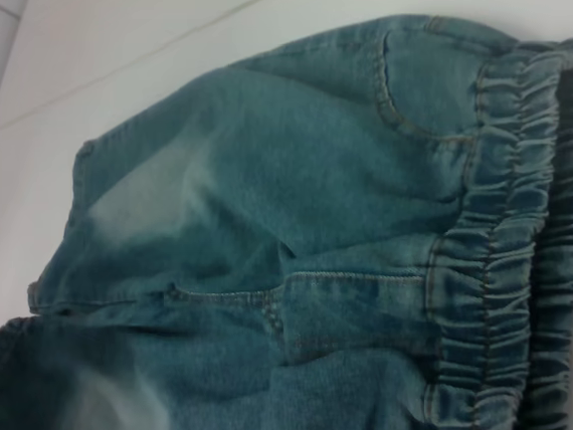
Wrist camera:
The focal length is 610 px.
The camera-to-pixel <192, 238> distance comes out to 44.5 centimeters.
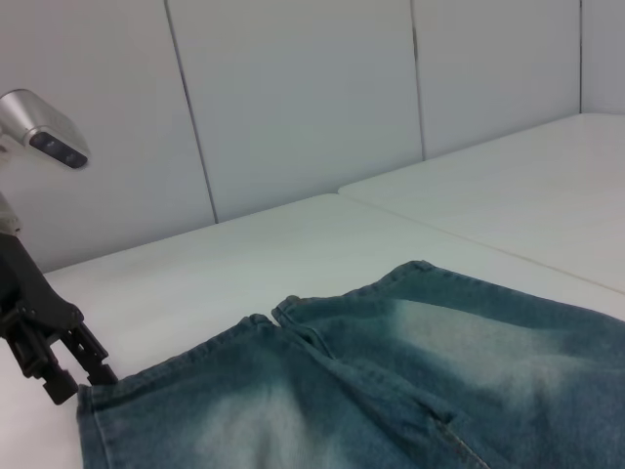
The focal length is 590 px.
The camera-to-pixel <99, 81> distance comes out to 80.4 centimeters.
